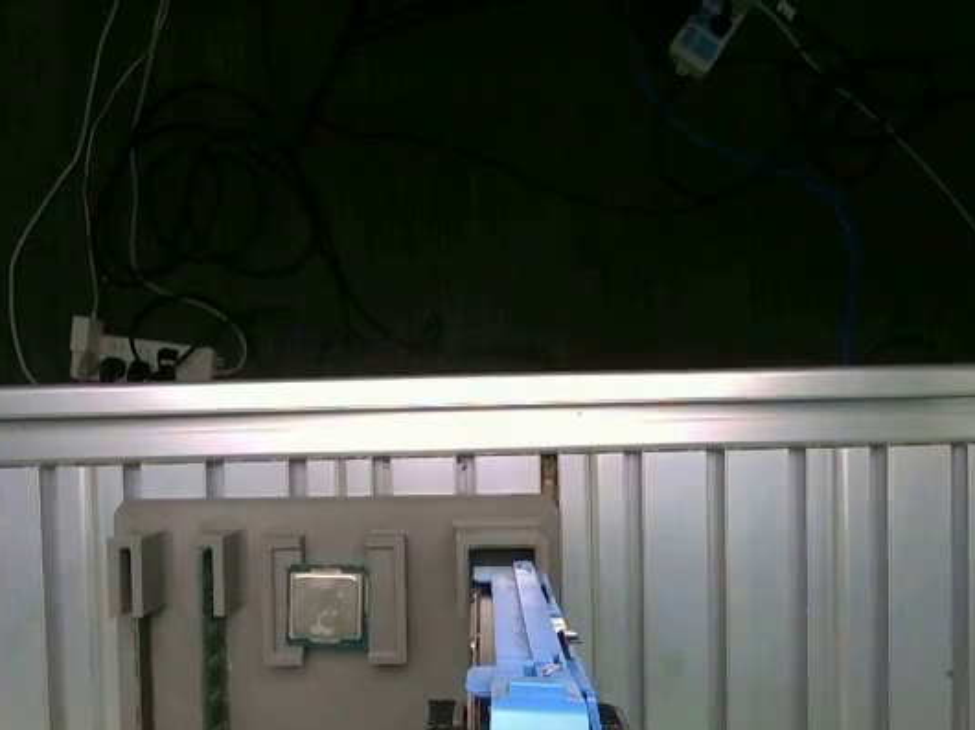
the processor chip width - 3 centimetres
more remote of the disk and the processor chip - the processor chip
